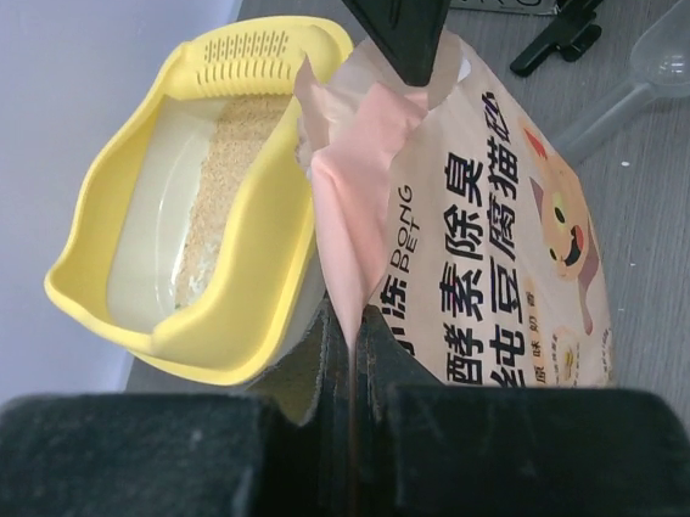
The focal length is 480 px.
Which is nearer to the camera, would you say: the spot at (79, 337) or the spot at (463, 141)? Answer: The spot at (463, 141).
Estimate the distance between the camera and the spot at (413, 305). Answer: 0.173 m.
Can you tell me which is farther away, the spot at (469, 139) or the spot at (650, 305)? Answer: The spot at (650, 305).
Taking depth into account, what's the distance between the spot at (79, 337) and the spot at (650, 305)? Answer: 0.609 m.
